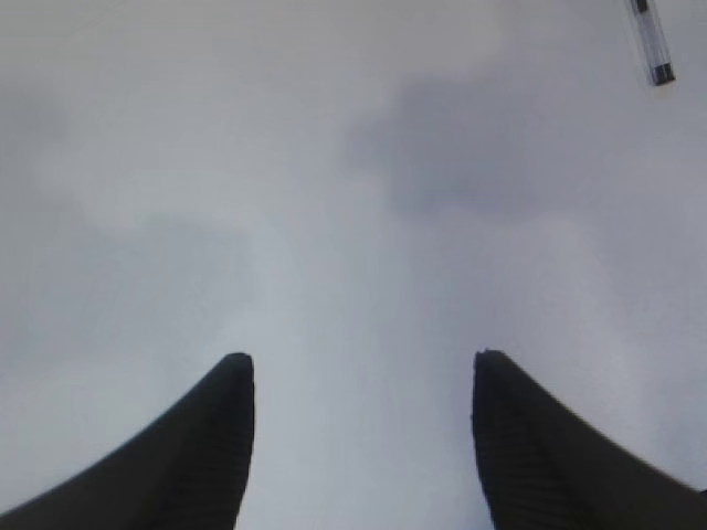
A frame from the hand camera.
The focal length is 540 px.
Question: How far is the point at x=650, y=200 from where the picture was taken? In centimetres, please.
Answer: It's roughly 27.0 centimetres from the lens.

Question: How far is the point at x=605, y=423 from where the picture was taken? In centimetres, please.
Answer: It's roughly 26.8 centimetres from the lens.

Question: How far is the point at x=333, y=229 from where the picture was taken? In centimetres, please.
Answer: It's roughly 27.0 centimetres from the lens.

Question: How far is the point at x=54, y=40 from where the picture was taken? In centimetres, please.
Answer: It's roughly 27.3 centimetres from the lens.

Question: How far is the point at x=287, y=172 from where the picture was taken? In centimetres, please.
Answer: It's roughly 27.1 centimetres from the lens.

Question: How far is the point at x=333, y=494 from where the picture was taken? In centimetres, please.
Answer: It's roughly 26.8 centimetres from the lens.

